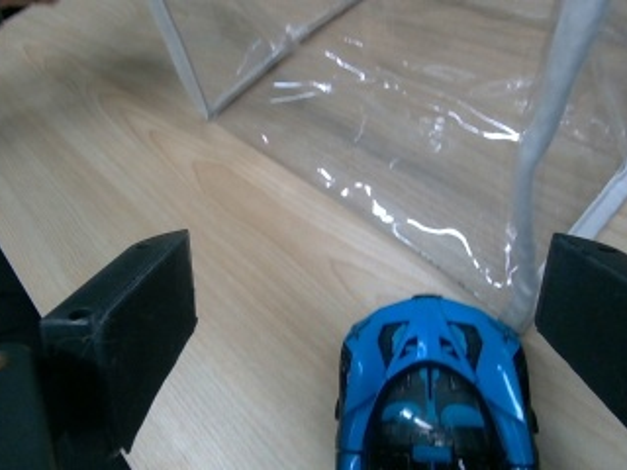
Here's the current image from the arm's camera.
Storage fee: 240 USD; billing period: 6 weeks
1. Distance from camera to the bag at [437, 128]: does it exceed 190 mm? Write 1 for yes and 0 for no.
1
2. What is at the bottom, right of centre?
It is a blue and black toy car.
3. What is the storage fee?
240 USD
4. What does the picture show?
A wooden-looking surface with a blue toy car and a clear plastic item with pale edging, seen between two dark gripper jaws.
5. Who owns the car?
I can't tell who owns it from the photo.
